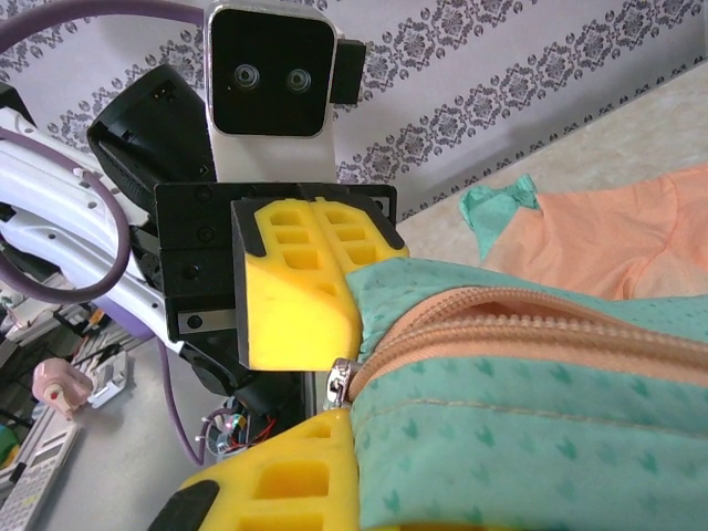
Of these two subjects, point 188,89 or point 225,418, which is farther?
point 225,418

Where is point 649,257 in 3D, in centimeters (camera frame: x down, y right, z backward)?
(-1.1, 24.9, -36.3)

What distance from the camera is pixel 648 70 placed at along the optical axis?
671mm

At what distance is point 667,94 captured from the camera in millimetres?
583

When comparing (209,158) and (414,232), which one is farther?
(414,232)

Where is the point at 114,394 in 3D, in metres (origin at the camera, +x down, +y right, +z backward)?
(0.207, -0.400, -0.720)

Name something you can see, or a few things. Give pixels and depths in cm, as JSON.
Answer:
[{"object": "slider", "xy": [342, 382], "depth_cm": 9.0}, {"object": "peach zipper tracks", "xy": [520, 322], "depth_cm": 6.2}, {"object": "green hem", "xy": [530, 441], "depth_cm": 5.2}]

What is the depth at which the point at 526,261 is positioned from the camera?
0.460 meters

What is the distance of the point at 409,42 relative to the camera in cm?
61.6

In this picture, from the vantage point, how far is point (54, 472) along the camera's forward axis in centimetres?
62.1

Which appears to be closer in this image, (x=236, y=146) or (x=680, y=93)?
(x=236, y=146)

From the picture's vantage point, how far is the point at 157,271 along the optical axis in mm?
302

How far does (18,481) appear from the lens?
2.112 ft

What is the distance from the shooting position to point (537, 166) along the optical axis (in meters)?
0.611

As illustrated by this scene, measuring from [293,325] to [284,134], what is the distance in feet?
0.271

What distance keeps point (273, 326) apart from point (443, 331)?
2.48 inches

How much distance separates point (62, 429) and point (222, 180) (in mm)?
735

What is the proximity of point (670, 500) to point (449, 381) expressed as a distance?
0.027 m
